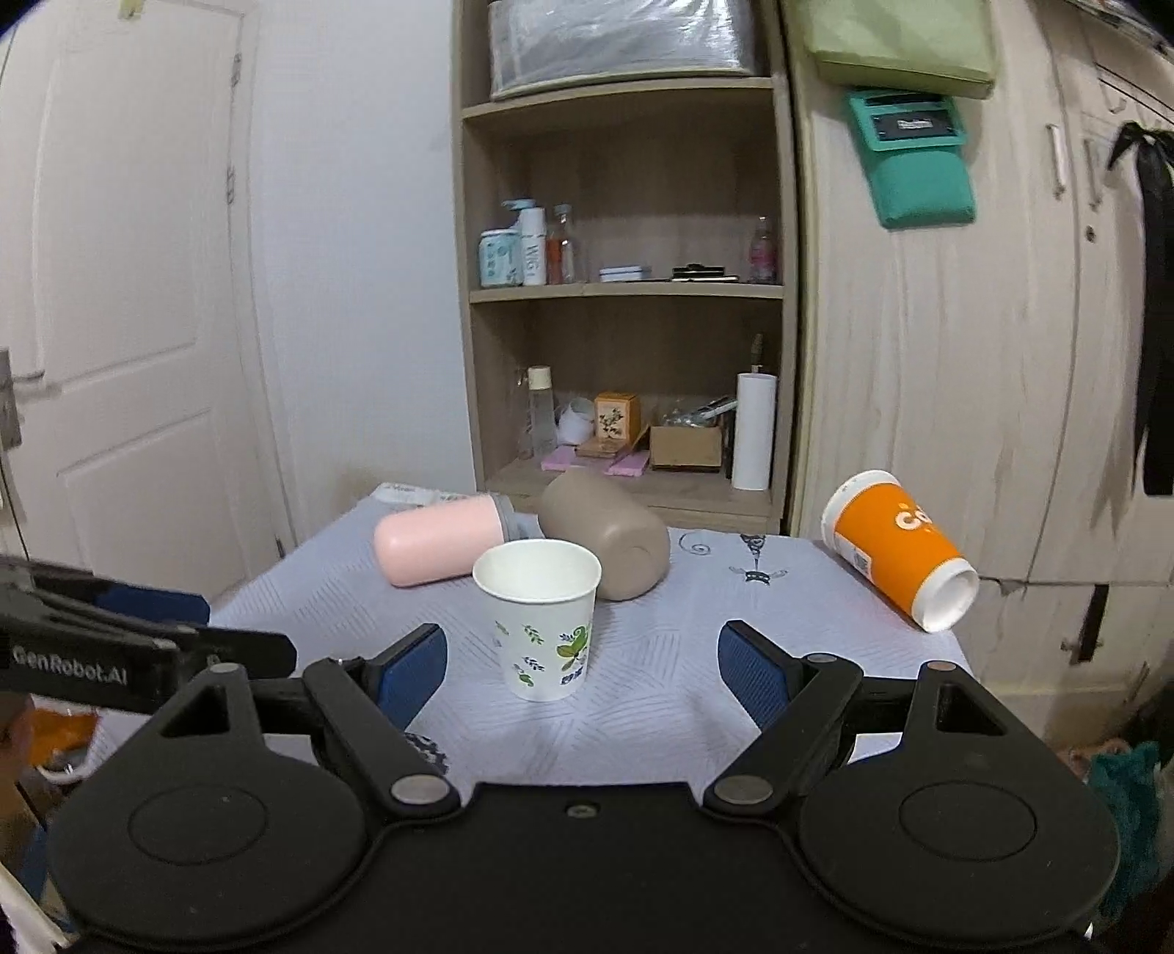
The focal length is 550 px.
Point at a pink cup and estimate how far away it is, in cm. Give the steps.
Position in the image: (438, 541)
Opposite edges: (375, 556), (516, 524)
Size in the image = sqrt((516 - 375)^2 + (556 - 524)^2) = 145 px
Actual size: about 11.7 cm
Distance = focal length * actual size / size in the image = 550 * 11.7 / 145 = 44.4 cm
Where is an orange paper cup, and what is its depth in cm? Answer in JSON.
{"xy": [874, 525], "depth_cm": 39.1}
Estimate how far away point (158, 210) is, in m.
0.865
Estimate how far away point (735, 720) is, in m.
0.292
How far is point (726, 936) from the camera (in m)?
0.035
